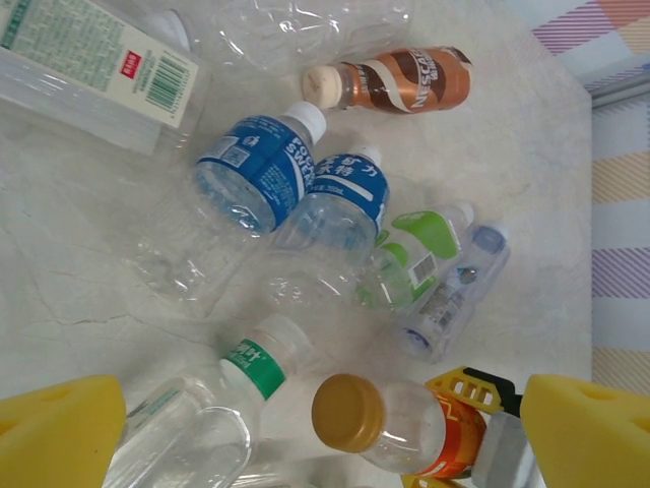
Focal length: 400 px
The camera depth at the point at (565, 156) is 0.655 m.
Going straight from the point at (565, 156) to the point at (532, 181) covers 0.138 m.
The point at (375, 137) is at a depth of 0.376 m.
Measured from the camera, the farther of the point at (182, 215) and the point at (532, 181) is the point at (532, 181).
In the comparison between the point at (192, 200) and the point at (610, 338), the closer to the camera is the point at (192, 200).
Relative to the camera, the point at (569, 237) sits at a depth of 0.643 m.
The distance of the point at (375, 137) from the point at (192, 200) is about 0.193 m.
